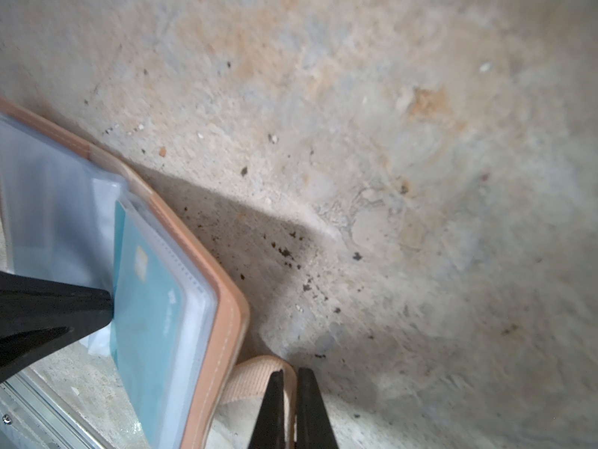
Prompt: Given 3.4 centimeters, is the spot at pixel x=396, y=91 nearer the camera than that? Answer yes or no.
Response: No.

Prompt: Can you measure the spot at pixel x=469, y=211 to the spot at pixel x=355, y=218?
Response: About 2.9 centimeters.

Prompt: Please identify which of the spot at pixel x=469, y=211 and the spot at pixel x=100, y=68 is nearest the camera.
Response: The spot at pixel x=469, y=211.

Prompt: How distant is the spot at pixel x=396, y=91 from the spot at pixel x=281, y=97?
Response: About 3.2 centimeters.

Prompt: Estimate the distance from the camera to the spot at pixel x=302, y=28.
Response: About 7.1 centimeters.

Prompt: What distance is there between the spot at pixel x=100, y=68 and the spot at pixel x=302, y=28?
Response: About 8.1 centimeters.

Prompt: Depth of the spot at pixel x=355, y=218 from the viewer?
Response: About 7.6 centimeters.

